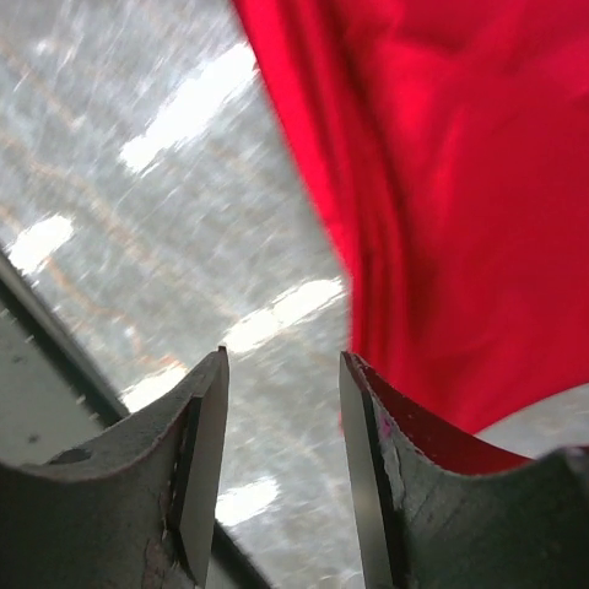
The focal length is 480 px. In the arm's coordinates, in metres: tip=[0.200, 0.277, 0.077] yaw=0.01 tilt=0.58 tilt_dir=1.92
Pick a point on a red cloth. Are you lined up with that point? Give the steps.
Red cloth: at (490, 147)
Going straight down, the gripper lands at: (317, 295)
Offset right in the image ≈ 0.064 m
Offset up in the image ≈ 0.062 m
Image right, in the arm's axes = (cos(yaw), sin(yaw)) = (cos(0.01), sin(0.01)) = (1.000, 0.010)
Image up, in the arm's axes = (-sin(yaw), cos(yaw)) = (-0.010, 1.000)
Move = offset right * image right + offset up * image up = 0.064 * (1.000, 0.010) + 0.062 * (-0.010, 1.000) = (0.063, 0.063) m
New position = tip + move = (0.200, 0.277) + (0.063, 0.063) = (0.263, 0.340) m
Distance to move = sqrt(0.063^2 + 0.063^2) = 0.089 m
Lined up (within 0.02 m)? 0.089 >= 0.02, so no
